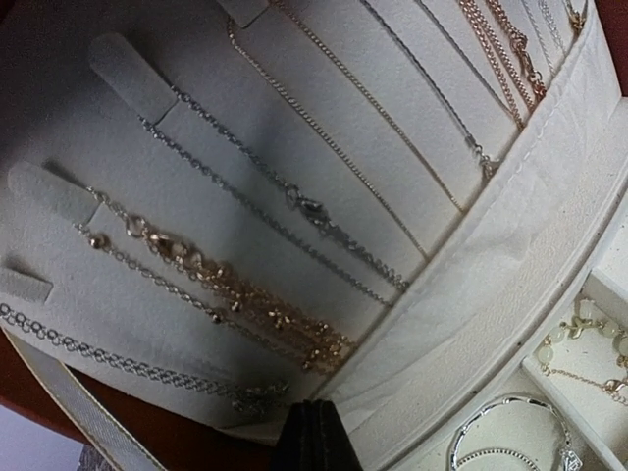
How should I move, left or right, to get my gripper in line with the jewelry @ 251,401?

Confirmed: left.

